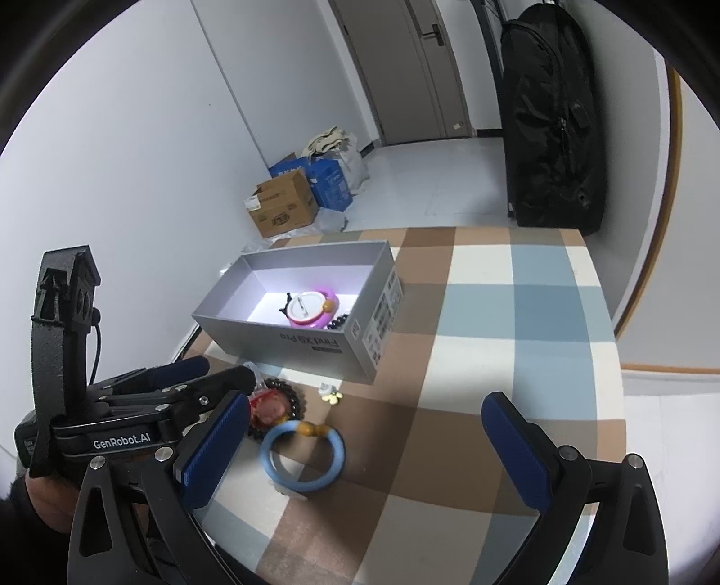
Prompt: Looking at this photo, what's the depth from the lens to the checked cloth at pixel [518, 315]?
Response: Roughly 0.200 meters

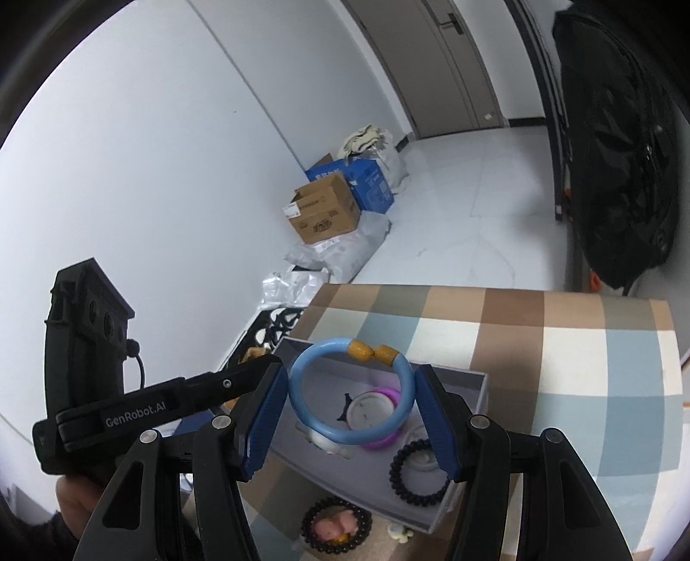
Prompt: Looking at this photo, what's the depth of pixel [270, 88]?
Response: Roughly 0.975 meters

